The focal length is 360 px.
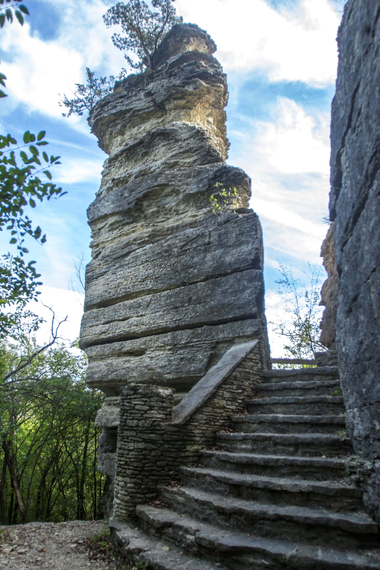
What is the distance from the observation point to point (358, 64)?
354 centimetres

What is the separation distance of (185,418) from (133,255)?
15.0ft

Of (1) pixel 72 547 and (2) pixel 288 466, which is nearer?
(2) pixel 288 466

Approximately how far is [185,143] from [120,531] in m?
7.65

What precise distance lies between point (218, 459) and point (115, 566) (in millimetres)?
1595

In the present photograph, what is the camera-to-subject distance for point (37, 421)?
44.3 feet

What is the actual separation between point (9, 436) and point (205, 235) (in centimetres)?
847

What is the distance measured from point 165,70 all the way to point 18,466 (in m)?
13.8

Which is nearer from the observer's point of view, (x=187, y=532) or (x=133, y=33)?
(x=187, y=532)

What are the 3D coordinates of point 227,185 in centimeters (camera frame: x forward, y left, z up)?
(764, -81, 213)

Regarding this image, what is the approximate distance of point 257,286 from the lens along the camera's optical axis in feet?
20.7

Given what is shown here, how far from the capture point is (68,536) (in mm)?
5680

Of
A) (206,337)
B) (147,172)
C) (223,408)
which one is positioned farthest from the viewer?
(147,172)

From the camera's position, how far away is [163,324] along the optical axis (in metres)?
7.18

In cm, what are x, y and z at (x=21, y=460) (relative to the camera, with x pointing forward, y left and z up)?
(1262, 595, -617)

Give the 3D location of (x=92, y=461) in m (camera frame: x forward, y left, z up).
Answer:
(14.71, 4.01, -7.26)

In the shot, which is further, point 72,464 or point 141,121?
point 72,464

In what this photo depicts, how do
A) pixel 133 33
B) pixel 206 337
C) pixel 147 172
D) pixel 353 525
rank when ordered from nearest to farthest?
pixel 353 525
pixel 206 337
pixel 147 172
pixel 133 33

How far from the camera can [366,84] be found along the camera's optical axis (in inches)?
128

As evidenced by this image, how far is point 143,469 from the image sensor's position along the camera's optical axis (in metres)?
4.63

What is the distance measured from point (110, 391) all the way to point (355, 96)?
7081mm

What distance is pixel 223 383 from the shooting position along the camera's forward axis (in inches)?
205

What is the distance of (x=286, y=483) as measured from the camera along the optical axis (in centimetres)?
340
